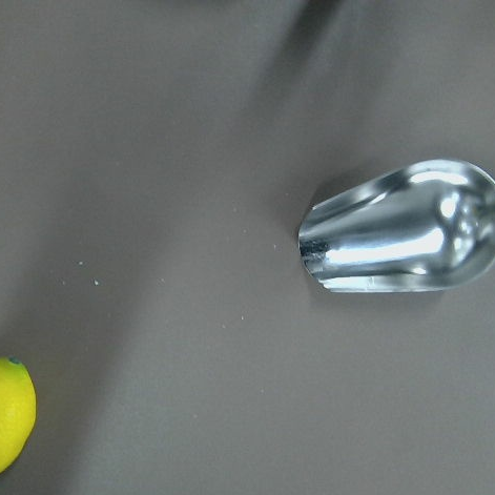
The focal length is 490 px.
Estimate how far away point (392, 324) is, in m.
0.39
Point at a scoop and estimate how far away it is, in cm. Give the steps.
Position in the image: (424, 226)
Endpoints: (427, 161), (432, 290)
Size in the image = √((432 - 427)² + (290 - 161)²) = 129 px
Real size ≈ 9.6 cm
Distance from the camera = focal length · real size / size in the image = 490 · 9.6 / 129 = 36.5 cm
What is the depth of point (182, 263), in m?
0.38
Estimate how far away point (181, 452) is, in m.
0.38
